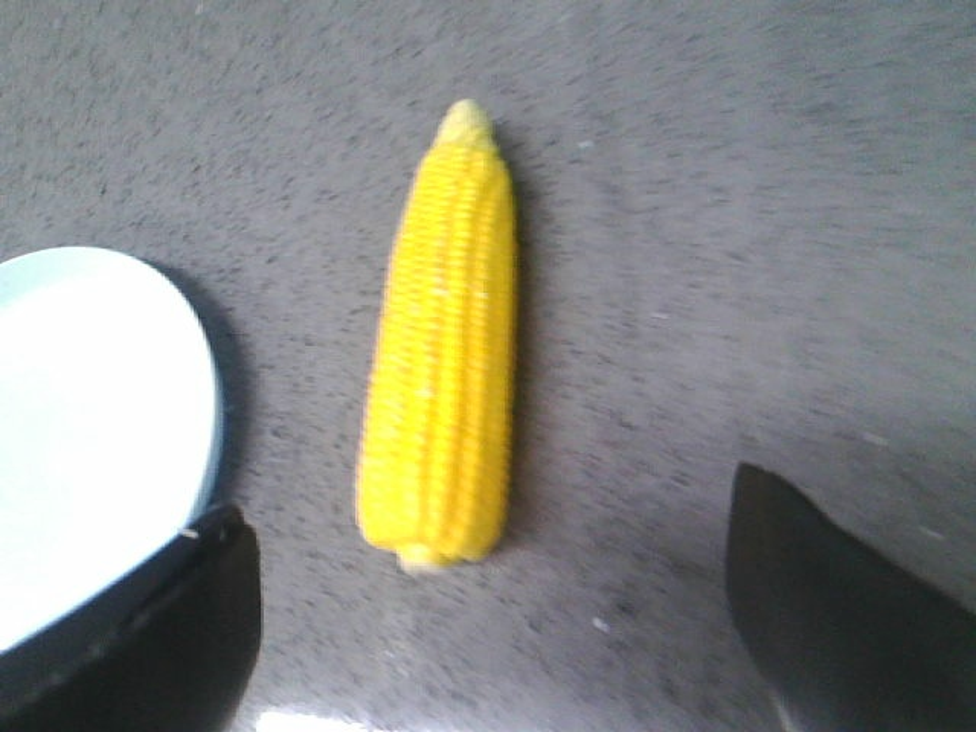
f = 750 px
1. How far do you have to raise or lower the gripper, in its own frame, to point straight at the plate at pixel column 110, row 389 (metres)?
Go 0.062 metres down.
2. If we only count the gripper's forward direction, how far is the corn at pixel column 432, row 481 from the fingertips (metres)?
The corn at pixel column 432, row 481: 0.107 metres.
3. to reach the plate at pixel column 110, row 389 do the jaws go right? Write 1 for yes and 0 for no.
0
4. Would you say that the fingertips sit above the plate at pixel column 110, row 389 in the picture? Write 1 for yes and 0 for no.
0.
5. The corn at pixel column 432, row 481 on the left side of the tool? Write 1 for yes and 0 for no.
1
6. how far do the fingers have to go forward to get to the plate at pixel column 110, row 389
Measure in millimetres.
Looks like 205 millimetres.
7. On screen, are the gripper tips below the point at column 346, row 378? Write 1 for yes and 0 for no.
1.
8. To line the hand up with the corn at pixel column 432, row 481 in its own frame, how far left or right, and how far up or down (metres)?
Shift 0.020 metres left and 0.051 metres down.
